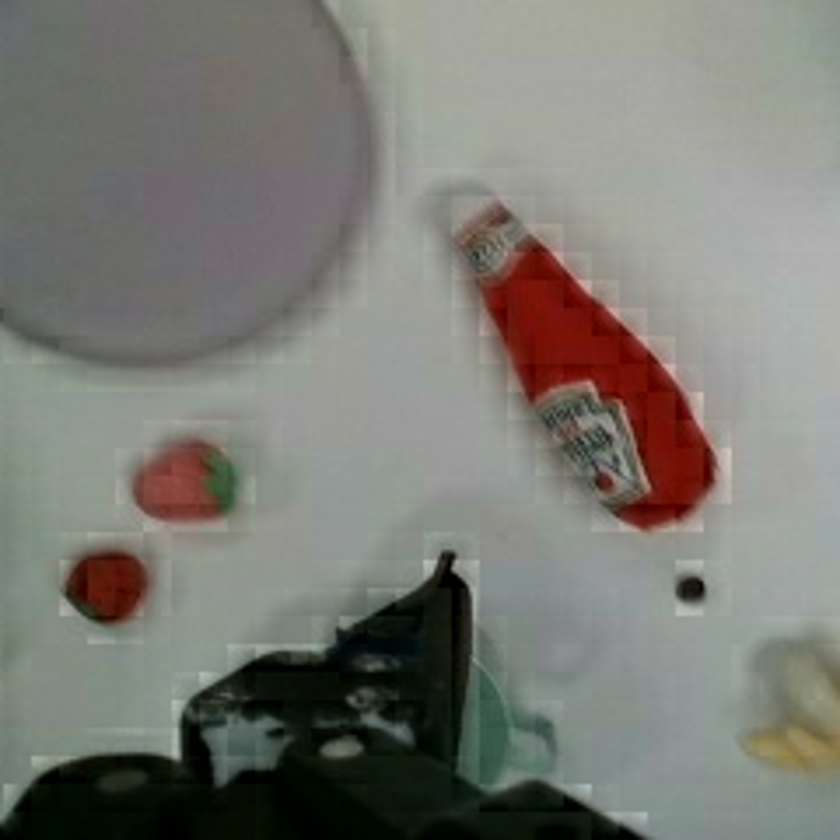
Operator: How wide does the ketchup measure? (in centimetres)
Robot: 5.4cm.
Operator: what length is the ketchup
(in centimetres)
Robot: 17.1cm.
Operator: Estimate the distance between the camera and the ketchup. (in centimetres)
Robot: 50.0cm.
